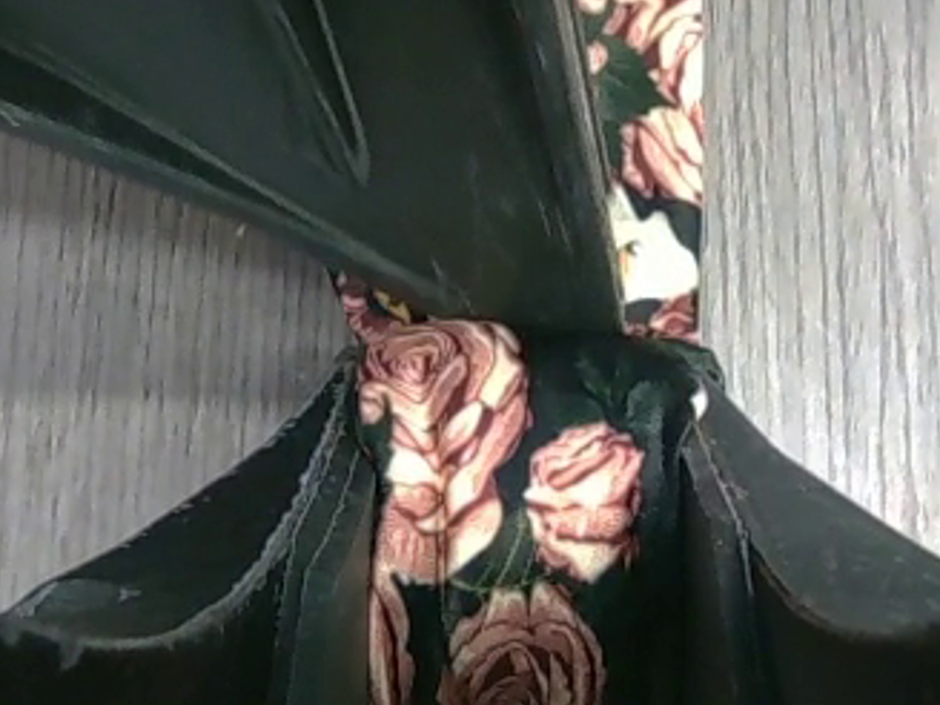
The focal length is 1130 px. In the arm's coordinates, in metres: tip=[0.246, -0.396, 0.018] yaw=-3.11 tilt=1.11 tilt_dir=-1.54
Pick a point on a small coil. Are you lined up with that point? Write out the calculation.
Small coil: pixel (517, 543)
Where the gripper would land if lowered straight down: (527, 384)
Offset right in the image ≈ -0.001 m
Offset up in the image ≈ -0.019 m
Image right, in the arm's axes = (cos(yaw), sin(yaw)) = (cos(-3.11), sin(-3.11)) = (-1.000, -0.032)
Image up, in the arm's axes = (-sin(yaw), cos(yaw)) = (0.032, -1.000)
Move = offset right × image right + offset up × image up = -0.001 × (-1.000, -0.032) + (-0.019) × (0.032, -1.000) = (0.000, 0.019) m
Target = tip + move = (0.246, -0.396) + (0.000, 0.019) = (0.246, -0.377) m
Distance to move = √(0.000² + 0.019²) = 0.019 m
Lined up (within 0.02 m)? 0.019 < 0.02, so yes
